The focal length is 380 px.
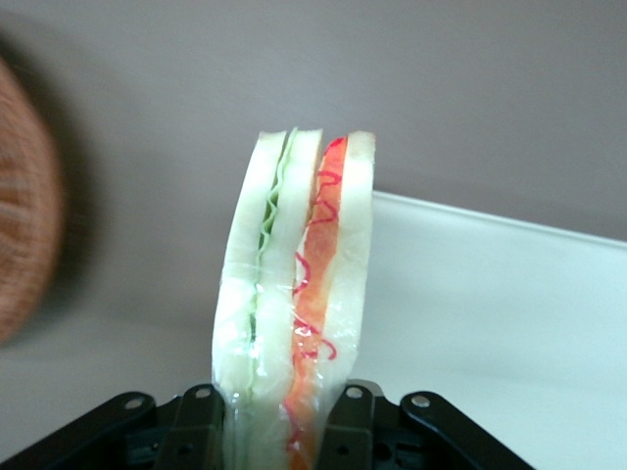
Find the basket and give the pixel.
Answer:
(25, 206)

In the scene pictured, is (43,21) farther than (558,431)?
No

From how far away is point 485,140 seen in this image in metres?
0.294

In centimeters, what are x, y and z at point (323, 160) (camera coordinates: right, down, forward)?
(0.3, -2.8, 13.4)

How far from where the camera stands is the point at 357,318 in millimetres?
110

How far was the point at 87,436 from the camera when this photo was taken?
0.316ft

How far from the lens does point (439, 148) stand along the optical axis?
297 mm

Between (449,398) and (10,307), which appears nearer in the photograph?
(10,307)

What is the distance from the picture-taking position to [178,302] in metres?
0.333

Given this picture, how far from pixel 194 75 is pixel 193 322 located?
20.6 cm

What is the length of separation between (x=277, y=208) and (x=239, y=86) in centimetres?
21.0

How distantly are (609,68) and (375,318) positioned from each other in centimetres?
25.9

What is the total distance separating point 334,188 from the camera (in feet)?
0.409

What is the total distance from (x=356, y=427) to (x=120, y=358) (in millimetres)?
321

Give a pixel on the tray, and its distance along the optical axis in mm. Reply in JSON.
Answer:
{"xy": [509, 313], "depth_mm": 320}

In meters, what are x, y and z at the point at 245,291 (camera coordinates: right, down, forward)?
(-0.021, 0.015, 0.111)

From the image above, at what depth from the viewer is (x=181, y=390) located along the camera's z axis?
352 millimetres

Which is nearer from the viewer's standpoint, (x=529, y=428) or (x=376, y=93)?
(x=376, y=93)

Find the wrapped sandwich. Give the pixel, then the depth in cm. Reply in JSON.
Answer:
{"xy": [294, 294], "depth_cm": 11.0}

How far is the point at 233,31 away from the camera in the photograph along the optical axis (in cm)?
28.5
